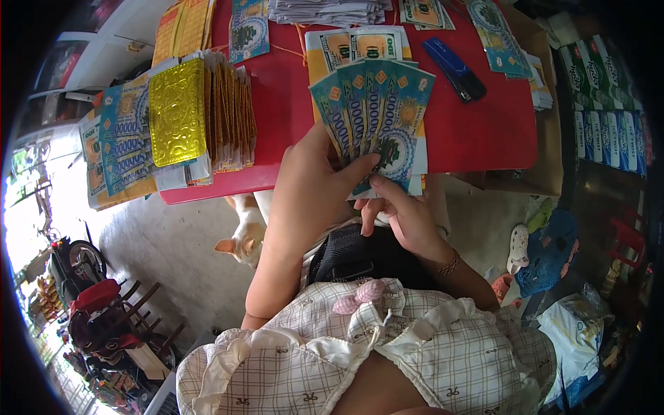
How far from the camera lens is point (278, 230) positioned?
0.173m

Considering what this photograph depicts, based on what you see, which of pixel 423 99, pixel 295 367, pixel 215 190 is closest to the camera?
pixel 295 367

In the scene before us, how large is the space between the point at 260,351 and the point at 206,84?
26.1 centimetres

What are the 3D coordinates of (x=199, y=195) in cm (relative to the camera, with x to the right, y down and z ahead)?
(-20.0, -2.7, 27.1)

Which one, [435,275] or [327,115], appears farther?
[435,275]

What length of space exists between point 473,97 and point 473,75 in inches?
1.05

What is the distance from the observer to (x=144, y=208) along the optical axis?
896 millimetres

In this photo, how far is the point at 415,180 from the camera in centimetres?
23.6

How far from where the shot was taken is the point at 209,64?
5.20 inches

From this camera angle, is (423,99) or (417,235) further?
(417,235)

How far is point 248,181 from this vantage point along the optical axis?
26.2 centimetres

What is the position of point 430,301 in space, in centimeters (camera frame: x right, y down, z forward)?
(10.2, 9.3, 19.6)

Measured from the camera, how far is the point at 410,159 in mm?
230

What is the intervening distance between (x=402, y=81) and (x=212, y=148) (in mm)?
186

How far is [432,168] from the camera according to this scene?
0.225 meters

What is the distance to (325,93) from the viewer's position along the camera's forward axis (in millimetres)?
143

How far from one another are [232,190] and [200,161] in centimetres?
11.3

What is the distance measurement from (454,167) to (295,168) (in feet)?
0.595

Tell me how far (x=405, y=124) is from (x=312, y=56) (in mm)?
132

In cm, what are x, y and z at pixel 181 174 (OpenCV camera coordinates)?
(-13.8, -3.5, 15.3)

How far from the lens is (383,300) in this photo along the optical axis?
8.67 inches

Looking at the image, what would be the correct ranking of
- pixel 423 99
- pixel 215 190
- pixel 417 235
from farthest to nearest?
pixel 215 190 > pixel 417 235 > pixel 423 99

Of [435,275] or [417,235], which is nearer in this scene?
[417,235]
